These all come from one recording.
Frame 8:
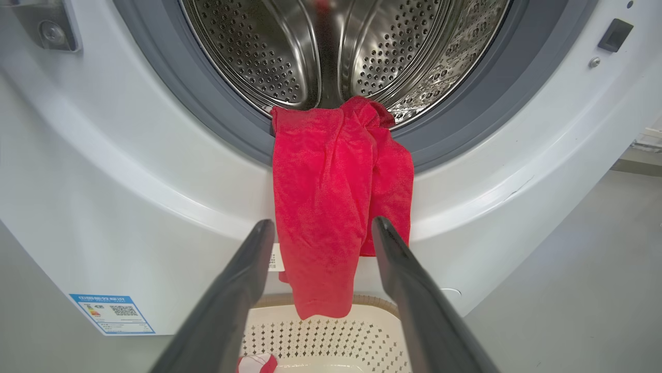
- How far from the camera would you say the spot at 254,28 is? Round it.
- Around 0.43 m.
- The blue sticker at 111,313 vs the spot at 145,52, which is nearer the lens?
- the spot at 145,52
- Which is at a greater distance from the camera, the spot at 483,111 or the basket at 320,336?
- the basket at 320,336
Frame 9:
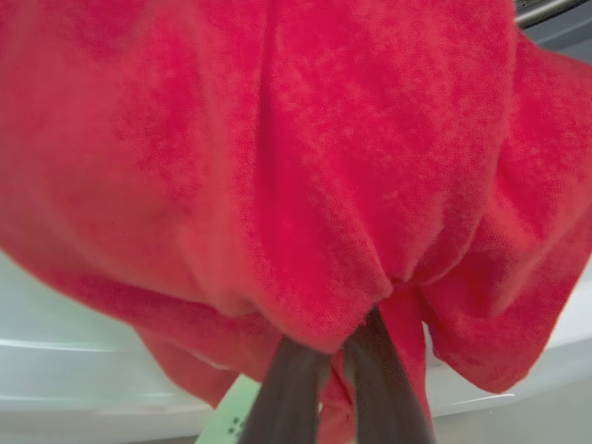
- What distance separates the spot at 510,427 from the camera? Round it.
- Close to 0.35 m.
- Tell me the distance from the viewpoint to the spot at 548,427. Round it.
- It's about 0.36 m away.
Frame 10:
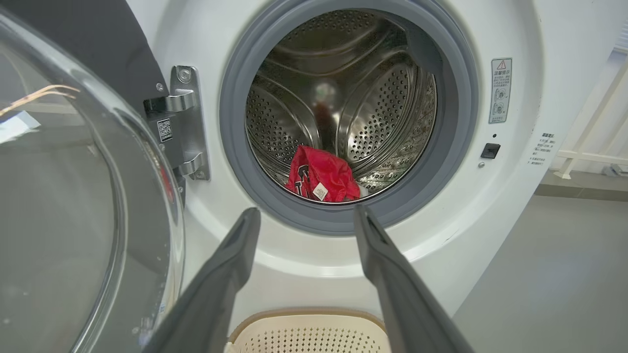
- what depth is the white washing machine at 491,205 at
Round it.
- It's 0.35 m away.
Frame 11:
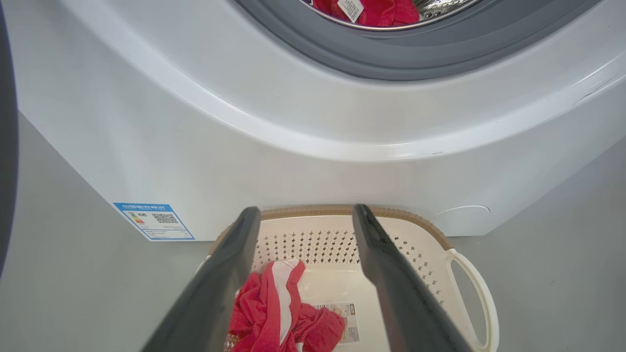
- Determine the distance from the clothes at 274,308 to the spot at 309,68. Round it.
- Roughly 0.27 m.
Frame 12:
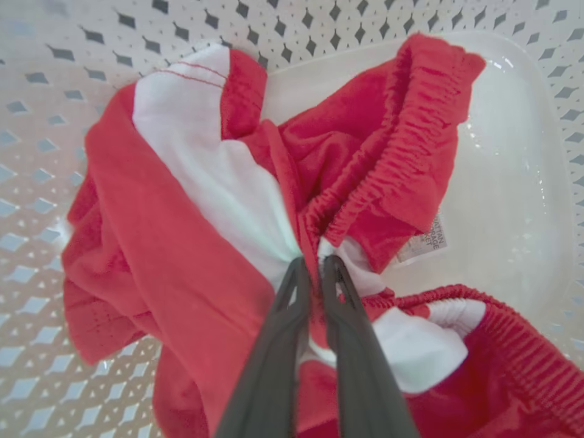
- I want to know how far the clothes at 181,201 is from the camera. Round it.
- The camera is 0.12 m from the clothes at 181,201.
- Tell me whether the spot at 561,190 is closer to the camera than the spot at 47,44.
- No
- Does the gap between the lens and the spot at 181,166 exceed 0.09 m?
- Yes
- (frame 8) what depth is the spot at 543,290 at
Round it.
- Maybe 0.53 m.
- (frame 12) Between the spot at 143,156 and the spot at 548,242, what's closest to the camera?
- the spot at 143,156
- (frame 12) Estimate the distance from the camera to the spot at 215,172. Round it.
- About 0.12 m from the camera.
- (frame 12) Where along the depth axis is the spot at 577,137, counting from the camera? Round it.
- The depth is 0.13 m.
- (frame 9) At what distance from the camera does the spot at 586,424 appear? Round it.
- I'd estimate 0.37 m.
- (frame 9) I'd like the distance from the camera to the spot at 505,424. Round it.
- I'd say 0.35 m.
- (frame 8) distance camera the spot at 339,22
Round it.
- Estimated at 0.44 m.
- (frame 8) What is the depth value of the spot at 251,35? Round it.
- 0.44 m or so.
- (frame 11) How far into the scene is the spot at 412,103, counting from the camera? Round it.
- I'd estimate 0.21 m.
